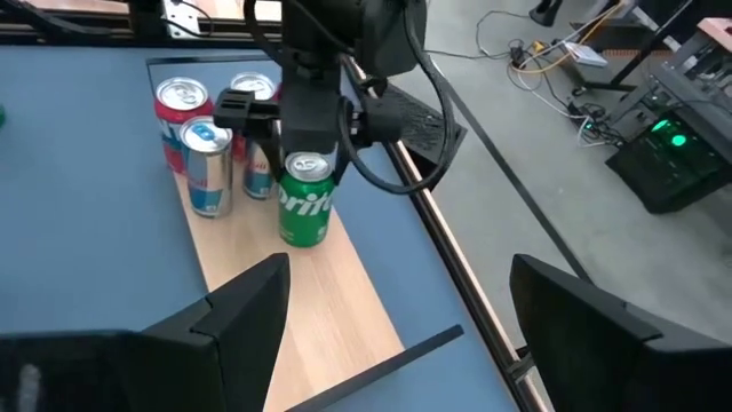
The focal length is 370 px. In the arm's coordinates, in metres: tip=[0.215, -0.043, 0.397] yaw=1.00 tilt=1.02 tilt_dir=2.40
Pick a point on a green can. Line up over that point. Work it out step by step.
Green can: pixel (305, 199)
Where the gripper would land: below the image
Offset right in the image ≈ -0.020 m
Offset up in the image ≈ 0.211 m
Image right, in the arm's axes = (cos(yaw), sin(yaw)) = (cos(1.00), sin(1.00)) = (0.540, 0.841)
Image up, in the arm's axes = (-sin(yaw), cos(yaw)) = (-0.841, 0.540)
Move = offset right · image right + offset up · image up = -0.020 · (0.540, 0.841) + 0.211 · (-0.841, 0.540) = (-0.188, 0.097) m
Goal = tip + move = (0.215, -0.043) + (-0.188, 0.097) = (0.027, 0.054) m
Distance to move = √((-0.188)² + 0.097²) = 0.212 m
Lined up before moving (within 0.02 m)? 0.212 ≥ 0.02, so no
